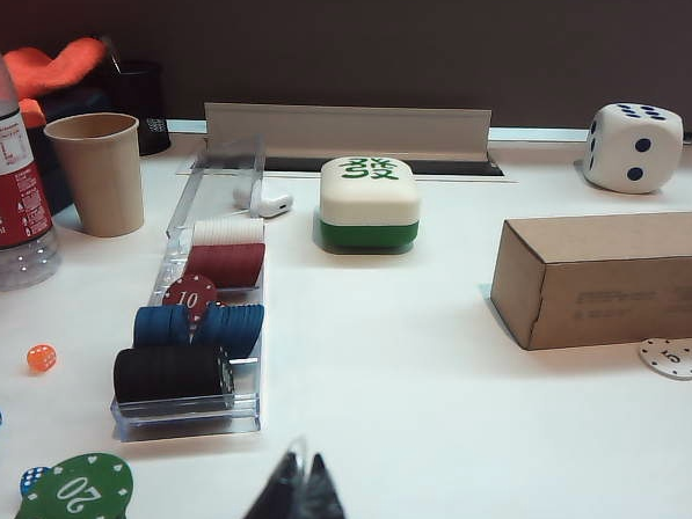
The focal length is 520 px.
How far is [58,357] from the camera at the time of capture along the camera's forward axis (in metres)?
0.342

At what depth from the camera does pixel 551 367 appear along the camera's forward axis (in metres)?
0.338

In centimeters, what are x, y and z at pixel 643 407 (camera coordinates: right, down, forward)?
(17.6, 8.7, 30.9)

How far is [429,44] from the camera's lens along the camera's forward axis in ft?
2.222

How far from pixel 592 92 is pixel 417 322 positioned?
0.512 meters

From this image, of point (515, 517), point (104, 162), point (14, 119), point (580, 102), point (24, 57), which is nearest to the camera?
point (515, 517)

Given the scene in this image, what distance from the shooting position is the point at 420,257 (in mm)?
458

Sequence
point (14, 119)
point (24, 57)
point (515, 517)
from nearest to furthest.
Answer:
point (515, 517) < point (14, 119) < point (24, 57)

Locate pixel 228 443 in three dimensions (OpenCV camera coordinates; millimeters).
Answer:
(-63, 99, 283)

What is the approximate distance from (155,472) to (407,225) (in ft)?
0.885

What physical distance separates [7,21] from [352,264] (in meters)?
0.568

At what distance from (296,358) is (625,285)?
0.713 feet

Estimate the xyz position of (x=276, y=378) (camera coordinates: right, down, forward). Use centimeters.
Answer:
(-4.3, 7.4, 32.6)

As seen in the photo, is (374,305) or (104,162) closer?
(374,305)

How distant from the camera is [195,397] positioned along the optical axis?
275 mm

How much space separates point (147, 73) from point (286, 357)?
460mm

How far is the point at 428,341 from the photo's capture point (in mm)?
360

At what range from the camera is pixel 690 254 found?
1.098 ft

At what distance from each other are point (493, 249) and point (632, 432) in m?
0.210

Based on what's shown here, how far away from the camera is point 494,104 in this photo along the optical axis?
0.719 metres

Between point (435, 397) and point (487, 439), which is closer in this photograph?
point (487, 439)

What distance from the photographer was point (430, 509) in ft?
0.823

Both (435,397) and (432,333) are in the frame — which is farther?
(432,333)
